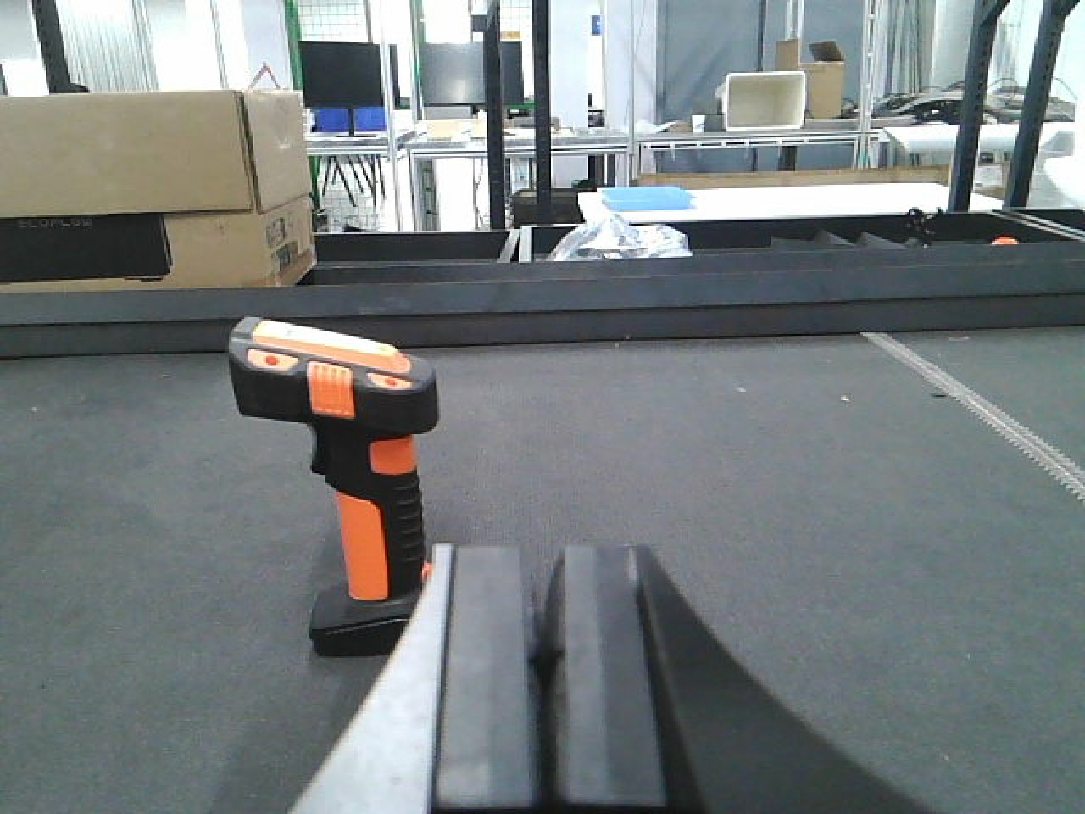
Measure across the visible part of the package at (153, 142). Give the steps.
Actual size: about 13.0 cm
Edge pixels: (152, 92), (155, 212)
Apparent size = sqrt((155 - 152)^2 + (212 - 92)^2) = 120 px
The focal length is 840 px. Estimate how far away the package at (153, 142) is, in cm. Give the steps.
Distance = focal length * actual size / apparent size = 840 * 13.0 / 120 = 91.0 cm
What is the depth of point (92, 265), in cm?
99.1
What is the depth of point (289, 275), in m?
1.093
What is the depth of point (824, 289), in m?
0.962
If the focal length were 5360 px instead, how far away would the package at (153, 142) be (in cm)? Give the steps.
Distance = focal length * actual size / apparent size = 5360 * 13.0 / 120 = 580.7 cm
